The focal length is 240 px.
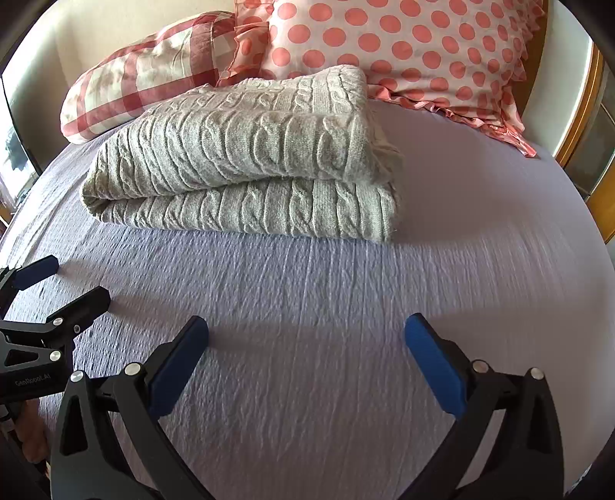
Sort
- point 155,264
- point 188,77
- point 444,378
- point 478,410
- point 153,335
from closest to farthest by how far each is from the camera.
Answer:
point 478,410 < point 444,378 < point 153,335 < point 155,264 < point 188,77

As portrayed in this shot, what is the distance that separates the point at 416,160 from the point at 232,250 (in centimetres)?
17.5

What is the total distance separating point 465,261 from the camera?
0.407 feet

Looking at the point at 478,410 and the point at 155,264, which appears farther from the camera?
the point at 155,264

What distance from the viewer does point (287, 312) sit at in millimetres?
109

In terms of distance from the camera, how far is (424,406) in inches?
3.16

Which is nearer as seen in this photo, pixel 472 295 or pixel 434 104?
pixel 472 295

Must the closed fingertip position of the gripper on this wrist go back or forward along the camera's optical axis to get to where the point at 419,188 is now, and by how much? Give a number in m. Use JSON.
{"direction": "forward", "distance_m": 0.036}

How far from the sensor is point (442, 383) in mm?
66

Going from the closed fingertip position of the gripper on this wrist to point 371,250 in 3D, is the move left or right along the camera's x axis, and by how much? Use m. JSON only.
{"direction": "right", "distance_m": 0.035}

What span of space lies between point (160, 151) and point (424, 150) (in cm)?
22.6

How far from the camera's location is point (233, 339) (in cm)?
10.1

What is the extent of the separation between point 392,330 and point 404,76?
12.58 inches

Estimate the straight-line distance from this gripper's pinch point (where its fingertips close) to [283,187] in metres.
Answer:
0.074

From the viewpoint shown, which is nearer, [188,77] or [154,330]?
[154,330]

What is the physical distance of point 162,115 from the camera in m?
0.109

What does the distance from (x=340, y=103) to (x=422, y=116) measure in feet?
0.658

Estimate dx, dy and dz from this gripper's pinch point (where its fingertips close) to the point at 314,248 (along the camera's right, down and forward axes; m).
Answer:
(0.003, -0.038, 0.001)

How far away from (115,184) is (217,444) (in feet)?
0.541

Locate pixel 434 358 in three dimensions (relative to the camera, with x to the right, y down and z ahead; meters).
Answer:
(0.049, 0.042, 0.075)

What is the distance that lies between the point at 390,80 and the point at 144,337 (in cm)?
38.2

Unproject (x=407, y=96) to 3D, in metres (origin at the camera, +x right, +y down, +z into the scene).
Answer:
(0.149, -0.228, 0.272)

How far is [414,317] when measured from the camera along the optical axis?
0.322 ft

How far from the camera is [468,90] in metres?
0.224

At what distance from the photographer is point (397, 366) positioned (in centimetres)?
9.3

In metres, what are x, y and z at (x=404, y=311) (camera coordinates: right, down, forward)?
(0.048, 0.030, 0.108)

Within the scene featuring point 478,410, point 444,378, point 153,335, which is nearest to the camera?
point 478,410
